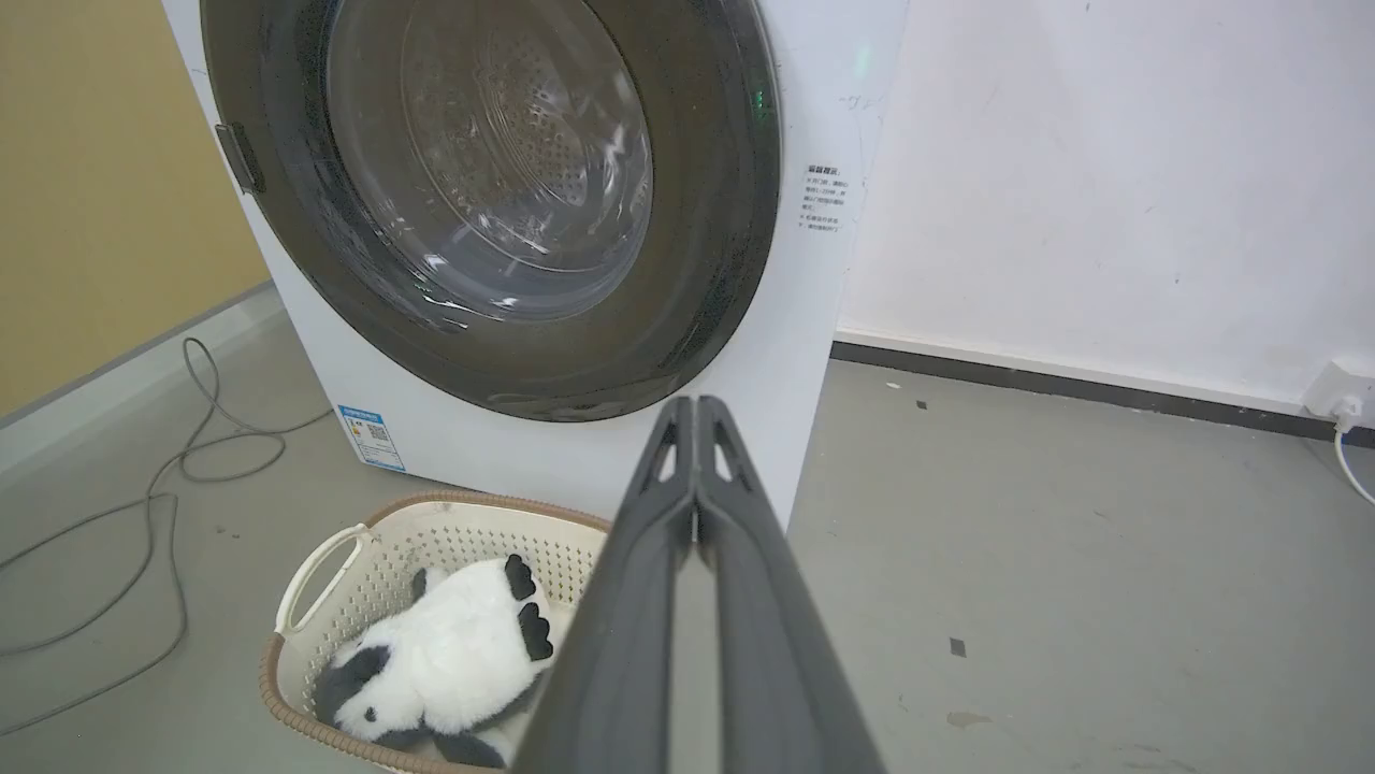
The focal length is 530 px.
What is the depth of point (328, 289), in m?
0.527
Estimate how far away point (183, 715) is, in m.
0.512
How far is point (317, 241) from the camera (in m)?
0.502
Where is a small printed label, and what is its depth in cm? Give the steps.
Position in the image: (823, 189)
Endpoints: (820, 230), (829, 166)
Span in pixels = √((829 − 820)² + (230 − 166)²) = 65 px
True span ≈ 4.5 cm
Distance = focal length × true span / span in pixels = 530 × 4.5 / 65 = 36.7 cm
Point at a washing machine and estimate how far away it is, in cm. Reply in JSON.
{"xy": [546, 178], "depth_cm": 48.3}
